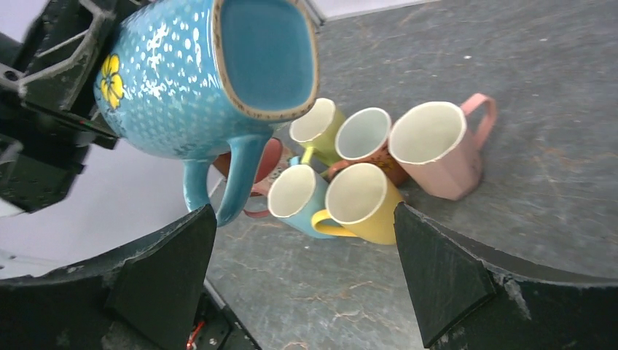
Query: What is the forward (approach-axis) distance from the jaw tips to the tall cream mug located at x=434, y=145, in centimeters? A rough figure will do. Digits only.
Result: 18
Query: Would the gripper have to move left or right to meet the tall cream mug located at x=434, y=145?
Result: right
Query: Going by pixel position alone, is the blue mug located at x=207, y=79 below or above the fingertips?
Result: above
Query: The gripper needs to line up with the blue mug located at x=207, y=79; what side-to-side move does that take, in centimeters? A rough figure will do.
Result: left: 3
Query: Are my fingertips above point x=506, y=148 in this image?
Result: no
